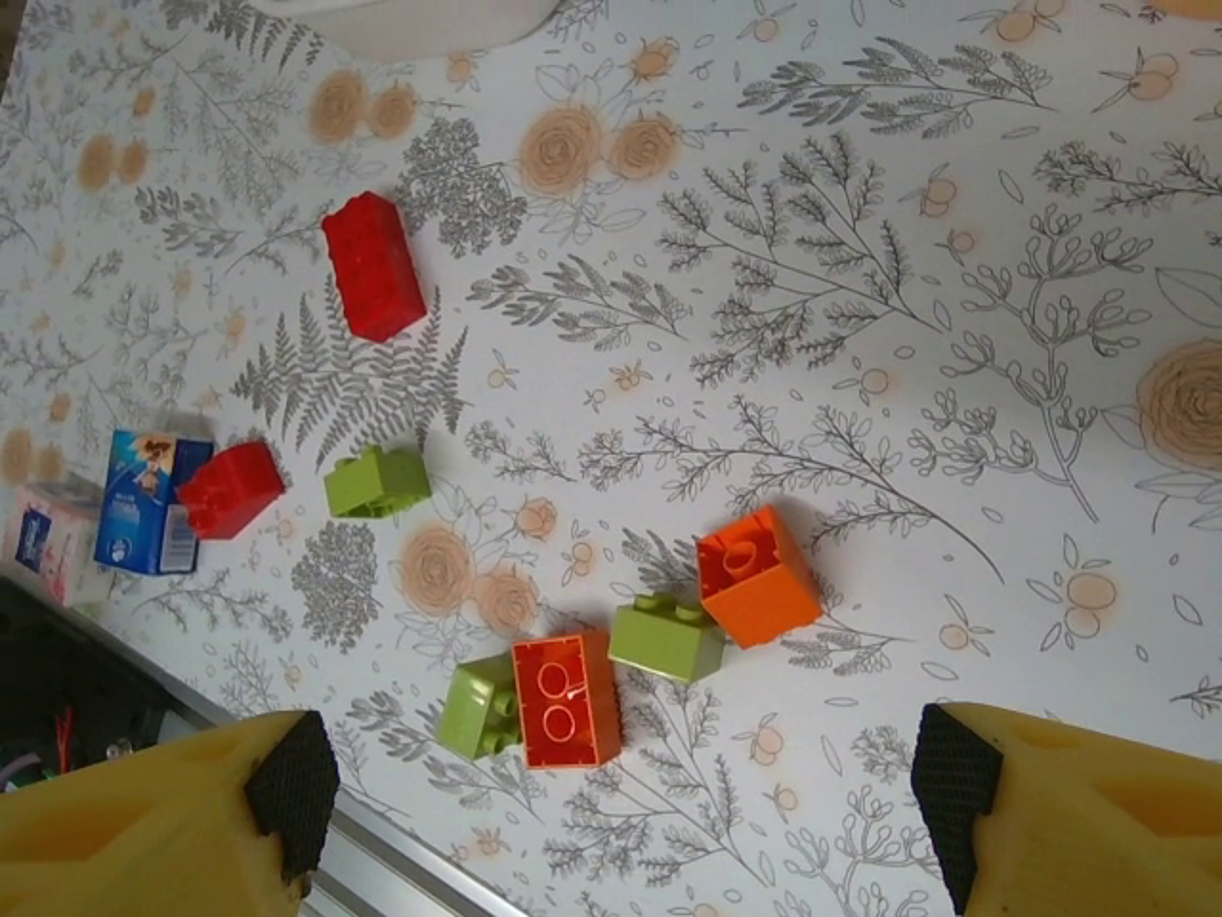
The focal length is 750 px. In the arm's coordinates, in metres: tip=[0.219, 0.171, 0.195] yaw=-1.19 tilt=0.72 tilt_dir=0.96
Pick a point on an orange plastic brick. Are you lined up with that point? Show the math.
Orange plastic brick: pixel (757, 581)
Spot straight below the gripper: (852, 629)
Offset right in the picture ~ -0.024 m
Offset up in the picture ~ 0.017 m
Picture right, in the arm's axes = (cos(yaw), sin(yaw)) = (cos(-1.19), sin(-1.19)) = (0.372, -0.928)
Picture up, in the arm's axes = (-sin(yaw), cos(yaw)) = (0.928, 0.372)
Move = offset right * picture right + offset up * picture up = -0.024 * (0.372, -0.928) + 0.017 * (0.928, 0.372) = (0.007, 0.029) m
New position = tip + move = (0.219, 0.171) + (0.007, 0.029) = (0.226, 0.200) m
Length of the move = sqrt(0.007**2 + 0.029**2) = 0.030 m
Lined up (within 0.02 m)? 0.030 >= 0.02, so no
